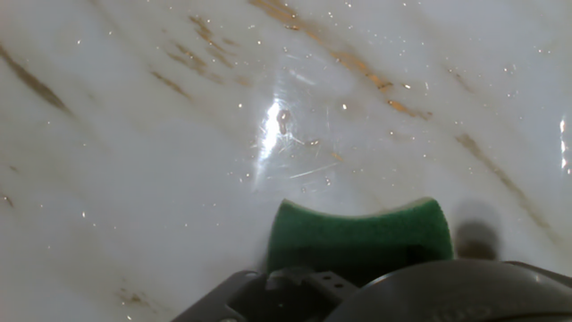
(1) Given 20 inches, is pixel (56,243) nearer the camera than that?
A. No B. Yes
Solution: B
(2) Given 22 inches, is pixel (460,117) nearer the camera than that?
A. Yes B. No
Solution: A
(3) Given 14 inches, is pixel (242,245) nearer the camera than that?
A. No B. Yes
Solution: B
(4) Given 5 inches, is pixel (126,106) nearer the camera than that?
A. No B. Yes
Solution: A
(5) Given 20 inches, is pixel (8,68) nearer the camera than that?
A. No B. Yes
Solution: B
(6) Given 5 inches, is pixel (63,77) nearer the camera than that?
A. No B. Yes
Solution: A
